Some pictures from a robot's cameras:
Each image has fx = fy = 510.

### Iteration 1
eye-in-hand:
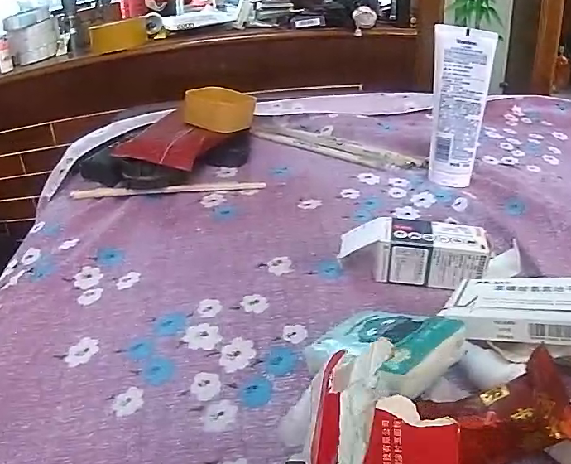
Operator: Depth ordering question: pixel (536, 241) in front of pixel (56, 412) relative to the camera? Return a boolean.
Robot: false
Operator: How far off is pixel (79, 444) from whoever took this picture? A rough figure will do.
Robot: Roughly 24 centimeters from the viewpoint.
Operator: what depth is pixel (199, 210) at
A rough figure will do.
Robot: It's 46 centimeters away.
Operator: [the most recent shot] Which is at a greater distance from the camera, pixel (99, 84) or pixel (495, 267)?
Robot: It's pixel (99, 84).
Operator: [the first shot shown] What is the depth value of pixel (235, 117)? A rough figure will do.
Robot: Looks like 52 centimeters.

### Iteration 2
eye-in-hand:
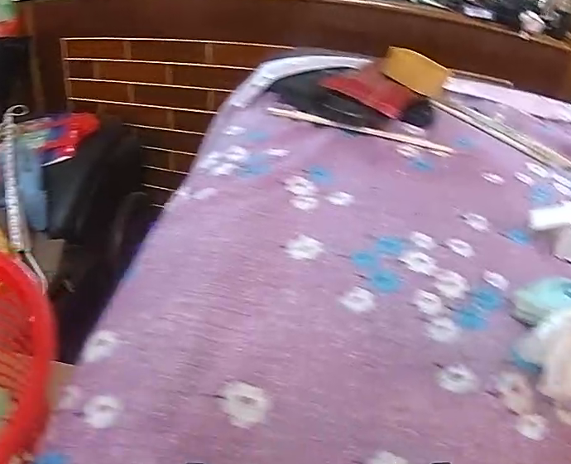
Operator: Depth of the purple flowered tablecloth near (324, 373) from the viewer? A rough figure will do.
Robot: I'd estimate 26 centimeters.
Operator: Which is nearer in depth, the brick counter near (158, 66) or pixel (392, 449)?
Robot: Pixel (392, 449).
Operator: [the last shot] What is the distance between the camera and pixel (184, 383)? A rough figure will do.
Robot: It's about 25 centimeters away.

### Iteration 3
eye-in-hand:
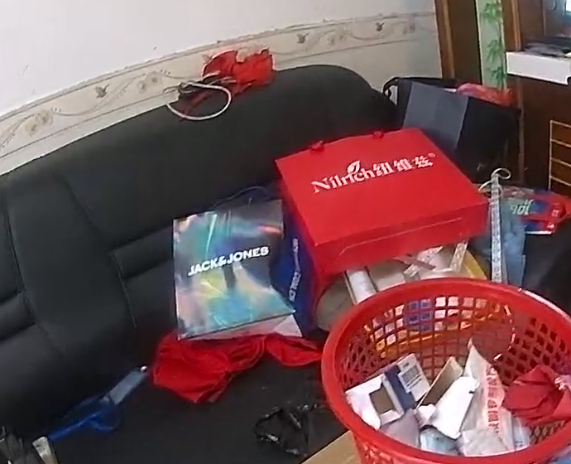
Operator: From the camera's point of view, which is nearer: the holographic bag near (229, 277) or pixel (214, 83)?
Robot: The holographic bag near (229, 277) is closest.
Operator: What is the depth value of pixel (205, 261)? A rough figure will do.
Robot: It's 101 centimeters away.
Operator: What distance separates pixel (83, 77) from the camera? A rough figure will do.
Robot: Around 119 centimeters.
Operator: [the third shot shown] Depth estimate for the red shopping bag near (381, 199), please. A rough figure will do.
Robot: Somewhere near 97 centimeters.
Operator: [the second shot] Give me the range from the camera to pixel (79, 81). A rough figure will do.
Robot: Looks like 112 centimeters.
